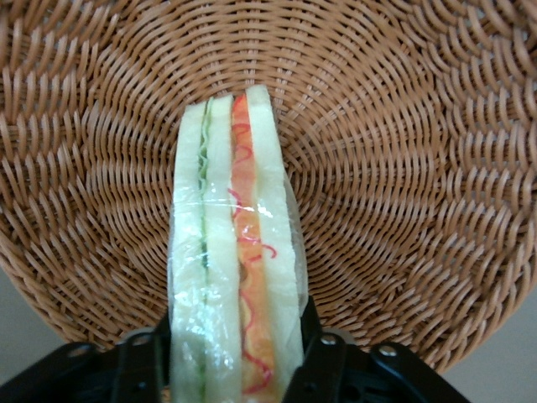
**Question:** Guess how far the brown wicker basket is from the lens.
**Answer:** 18.0 centimeters

